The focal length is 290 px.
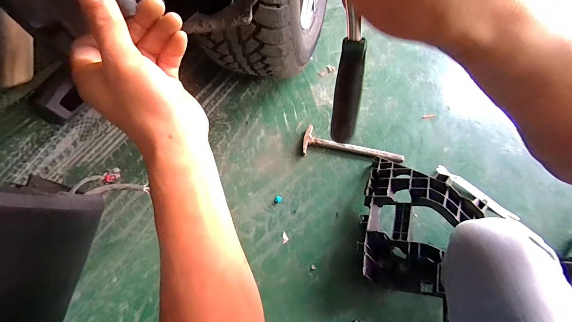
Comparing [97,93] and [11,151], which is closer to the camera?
[97,93]

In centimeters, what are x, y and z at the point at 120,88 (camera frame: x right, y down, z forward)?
(-11.6, -5.1, 20.0)

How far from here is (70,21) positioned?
0.210 metres

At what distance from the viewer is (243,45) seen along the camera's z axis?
0.656 m

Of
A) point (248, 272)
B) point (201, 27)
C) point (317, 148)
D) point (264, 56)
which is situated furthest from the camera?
point (317, 148)

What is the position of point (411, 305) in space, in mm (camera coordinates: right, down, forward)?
(296, 339, 672)

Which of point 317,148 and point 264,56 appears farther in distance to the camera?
point 317,148

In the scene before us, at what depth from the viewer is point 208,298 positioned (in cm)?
23.7

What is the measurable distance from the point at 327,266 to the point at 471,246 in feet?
1.318

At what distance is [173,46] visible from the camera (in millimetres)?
247

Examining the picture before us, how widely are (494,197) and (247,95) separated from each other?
81.1cm

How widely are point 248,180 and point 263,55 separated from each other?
361mm

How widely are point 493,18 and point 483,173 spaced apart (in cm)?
81.9

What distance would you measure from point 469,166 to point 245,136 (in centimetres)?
67.8

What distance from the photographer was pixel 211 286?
0.238 metres

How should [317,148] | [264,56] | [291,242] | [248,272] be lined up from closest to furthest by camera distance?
[248,272] → [264,56] → [291,242] → [317,148]

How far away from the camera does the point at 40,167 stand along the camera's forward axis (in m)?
0.928

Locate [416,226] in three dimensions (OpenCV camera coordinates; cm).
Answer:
(35.3, 17.8, 77.1)

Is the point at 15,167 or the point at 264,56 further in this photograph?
the point at 15,167

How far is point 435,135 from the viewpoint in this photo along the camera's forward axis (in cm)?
92.6

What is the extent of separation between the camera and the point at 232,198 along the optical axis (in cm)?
84.2

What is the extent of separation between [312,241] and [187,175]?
606mm

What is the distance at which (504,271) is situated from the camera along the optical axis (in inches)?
15.13
